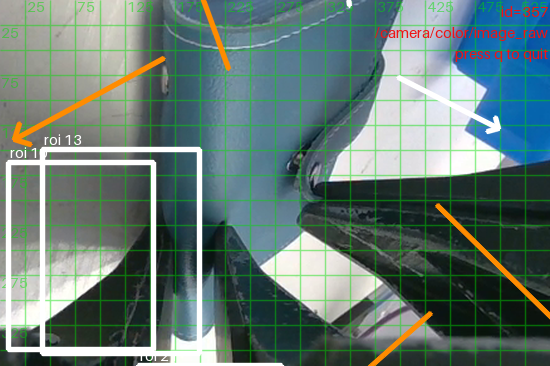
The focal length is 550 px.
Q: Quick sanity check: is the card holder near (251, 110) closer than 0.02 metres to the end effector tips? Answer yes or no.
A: No
